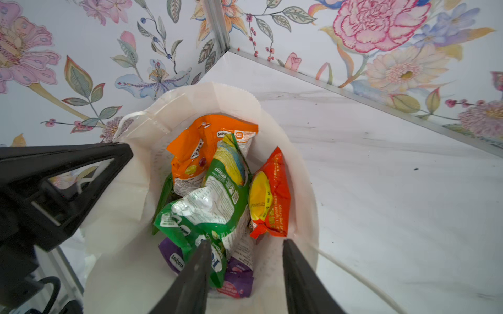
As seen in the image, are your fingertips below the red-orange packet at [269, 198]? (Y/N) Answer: Y.
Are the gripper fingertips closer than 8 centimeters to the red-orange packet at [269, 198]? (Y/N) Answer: N
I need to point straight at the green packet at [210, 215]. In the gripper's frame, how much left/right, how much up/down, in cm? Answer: The alignment correction needed for the green packet at [210, 215] in the gripper's frame is 3.8 centimeters left and 4.9 centimeters down.
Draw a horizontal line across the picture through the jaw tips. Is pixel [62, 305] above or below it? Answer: In the picture, pixel [62, 305] is below the jaw tips.
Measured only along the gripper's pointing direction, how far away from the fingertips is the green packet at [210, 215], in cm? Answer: 7.2 centimeters from the fingertips.
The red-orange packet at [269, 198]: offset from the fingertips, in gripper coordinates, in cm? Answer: Move the gripper 2.5 centimeters right, 4.4 centimeters down and 9.0 centimeters forward.
